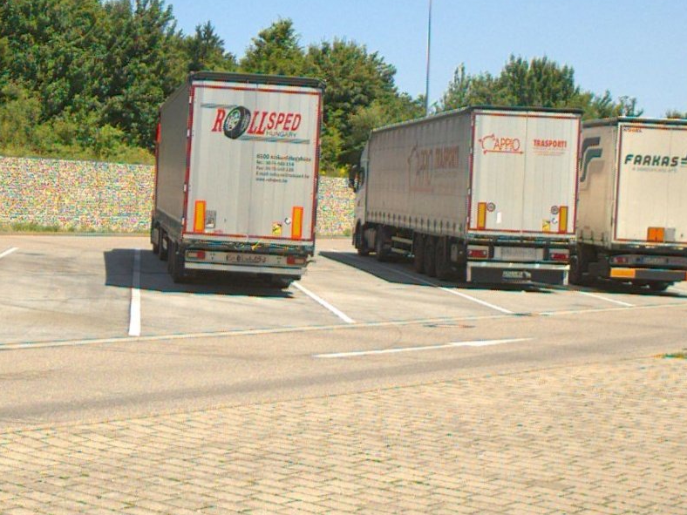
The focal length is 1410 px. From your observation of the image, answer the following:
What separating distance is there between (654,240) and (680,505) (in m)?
27.3

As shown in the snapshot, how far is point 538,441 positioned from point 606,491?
5.41ft

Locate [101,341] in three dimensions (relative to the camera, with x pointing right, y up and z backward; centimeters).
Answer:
(-310, -103, -1792)

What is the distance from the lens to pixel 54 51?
56.2 metres

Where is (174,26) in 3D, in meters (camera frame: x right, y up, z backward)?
(-7.61, 10.02, -63.45)

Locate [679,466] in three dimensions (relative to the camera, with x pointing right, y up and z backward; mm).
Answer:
(2027, -1214, -8938)

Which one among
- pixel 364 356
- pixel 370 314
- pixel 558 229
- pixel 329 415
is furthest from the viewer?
pixel 558 229

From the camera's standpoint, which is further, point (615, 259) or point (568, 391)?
point (615, 259)

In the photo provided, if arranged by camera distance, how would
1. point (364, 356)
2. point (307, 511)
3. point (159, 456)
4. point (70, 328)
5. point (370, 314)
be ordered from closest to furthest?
point (307, 511) < point (159, 456) < point (364, 356) < point (70, 328) < point (370, 314)

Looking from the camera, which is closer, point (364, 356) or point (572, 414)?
point (572, 414)

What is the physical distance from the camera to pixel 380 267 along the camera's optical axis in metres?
39.2

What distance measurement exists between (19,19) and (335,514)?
5092 cm

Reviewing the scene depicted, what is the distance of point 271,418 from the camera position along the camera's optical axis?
10.0 m

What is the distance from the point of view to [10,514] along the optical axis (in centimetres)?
655

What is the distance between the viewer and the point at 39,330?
1853cm

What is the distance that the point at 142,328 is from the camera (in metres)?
19.5

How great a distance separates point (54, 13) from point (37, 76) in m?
2.79

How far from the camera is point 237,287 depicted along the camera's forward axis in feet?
94.3

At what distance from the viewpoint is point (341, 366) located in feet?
49.3

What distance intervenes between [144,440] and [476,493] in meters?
2.26

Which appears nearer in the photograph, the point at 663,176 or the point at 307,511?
the point at 307,511

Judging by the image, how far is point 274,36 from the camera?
69923mm

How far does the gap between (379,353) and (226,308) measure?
23.4ft
